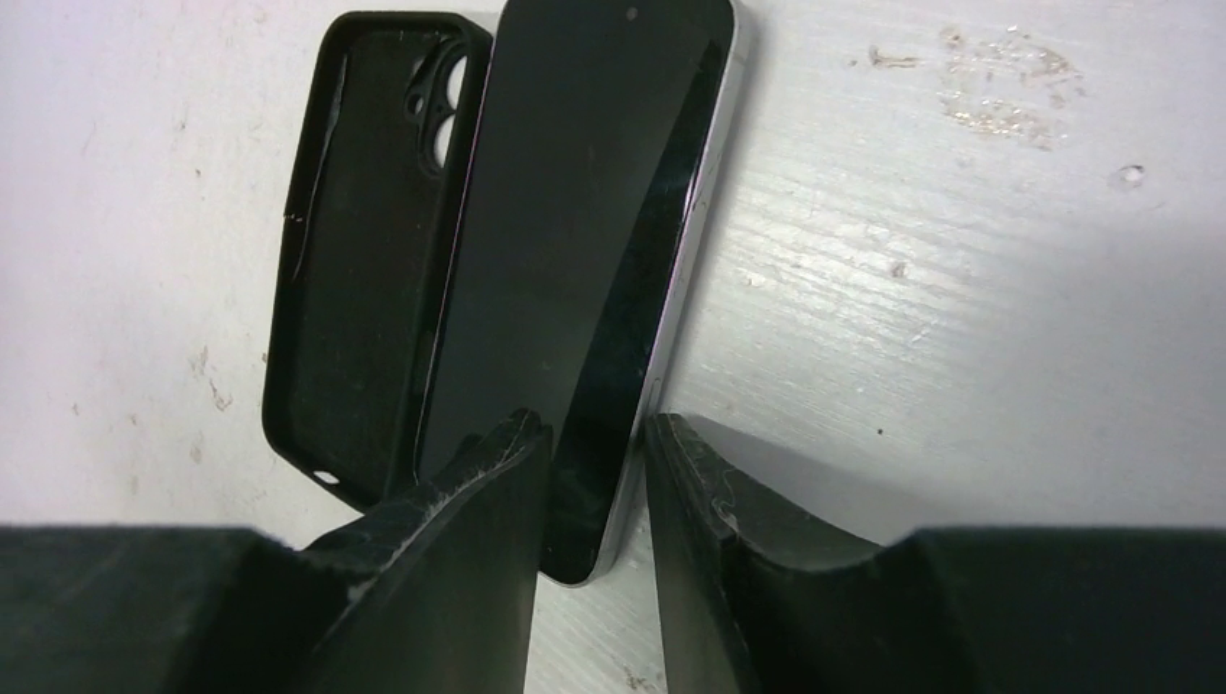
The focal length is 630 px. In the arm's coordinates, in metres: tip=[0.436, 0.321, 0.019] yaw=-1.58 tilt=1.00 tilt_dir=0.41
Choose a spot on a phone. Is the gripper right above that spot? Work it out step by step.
Phone: at (615, 73)
Spot straight below the gripper: (606, 420)
Error right in the image ≈ 0.004 m
Error up in the image ≈ 0.083 m
Image right, in the arm's axes = (cos(yaw), sin(yaw)) = (cos(-1.58), sin(-1.58)) = (-0.009, -1.000)
Image up, in the arm's axes = (-sin(yaw), cos(yaw)) = (1.000, -0.009)
Move = error right × image right + error up × image up = 0.004 × (-0.009, -1.000) + 0.083 × (1.000, -0.009) = (0.083, -0.005) m
Goal = tip + move = (0.436, 0.321) + (0.083, -0.005) = (0.519, 0.316) m
Length of the move = √(0.083² + (-0.005)²) = 0.083 m
Lined up (within 0.02 m)? 0.083 ≥ 0.02, so no
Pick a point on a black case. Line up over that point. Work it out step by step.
Black case: at (372, 206)
Spot straight below the gripper: (606, 420)
Error right in the image ≈ -0.090 m
Error up in the image ≈ 0.063 m
Image right, in the arm's axes = (cos(yaw), sin(yaw)) = (cos(-1.58), sin(-1.58)) = (-0.009, -1.000)
Image up, in the arm's axes = (-sin(yaw), cos(yaw)) = (1.000, -0.009)
Move = error right × image right + error up × image up = -0.090 × (-0.009, -1.000) + 0.063 × (1.000, -0.009) = (0.064, 0.089) m
Goal = tip + move = (0.436, 0.321) + (0.064, 0.089) = (0.500, 0.410) m
Length of the move = √(0.064² + 0.089²) = 0.110 m
Lined up already (within 0.02 m)? 0.110 ≥ 0.02, so no
